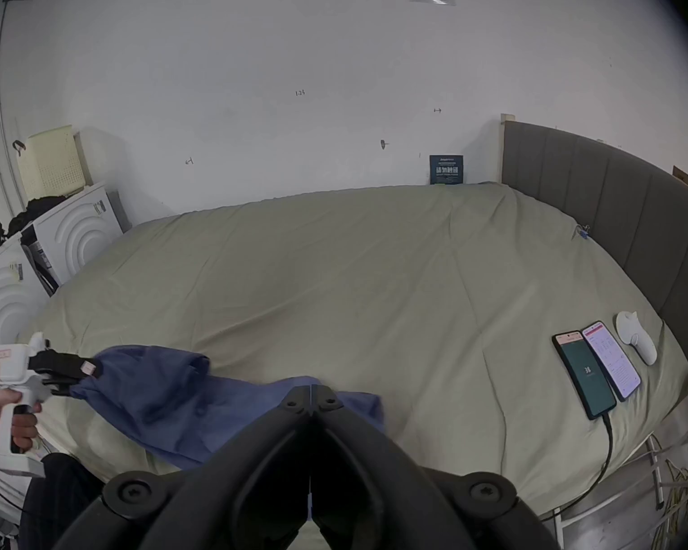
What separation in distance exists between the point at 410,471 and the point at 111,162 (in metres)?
1.900

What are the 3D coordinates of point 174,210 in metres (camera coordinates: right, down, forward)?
(-0.980, -0.392, 1.242)

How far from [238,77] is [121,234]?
1.158m

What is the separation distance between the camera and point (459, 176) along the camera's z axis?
3.751ft

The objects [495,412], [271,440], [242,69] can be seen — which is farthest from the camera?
[242,69]

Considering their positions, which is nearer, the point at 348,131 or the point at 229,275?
the point at 229,275

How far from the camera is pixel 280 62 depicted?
848 millimetres

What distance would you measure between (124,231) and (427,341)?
75.95 inches

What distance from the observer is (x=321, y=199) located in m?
0.990

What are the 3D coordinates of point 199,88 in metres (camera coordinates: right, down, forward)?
(-0.659, -0.917, 0.878)

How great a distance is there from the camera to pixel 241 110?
968mm

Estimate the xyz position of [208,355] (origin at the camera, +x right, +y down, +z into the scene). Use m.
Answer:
(-0.224, 0.137, 0.373)

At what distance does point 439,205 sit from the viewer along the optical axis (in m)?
0.812

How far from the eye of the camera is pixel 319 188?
1.196 m

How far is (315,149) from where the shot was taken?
1091 mm

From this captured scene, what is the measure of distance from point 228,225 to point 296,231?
0.309 metres

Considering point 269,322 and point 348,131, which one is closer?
point 269,322

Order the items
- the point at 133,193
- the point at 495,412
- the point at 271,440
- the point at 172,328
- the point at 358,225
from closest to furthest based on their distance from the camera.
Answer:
the point at 271,440 → the point at 495,412 → the point at 172,328 → the point at 358,225 → the point at 133,193

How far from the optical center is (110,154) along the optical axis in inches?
39.30

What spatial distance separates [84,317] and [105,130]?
1302mm

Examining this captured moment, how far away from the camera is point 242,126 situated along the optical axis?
101.1 cm

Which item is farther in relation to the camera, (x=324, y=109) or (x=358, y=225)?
(x=324, y=109)

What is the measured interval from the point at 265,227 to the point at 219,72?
0.851m
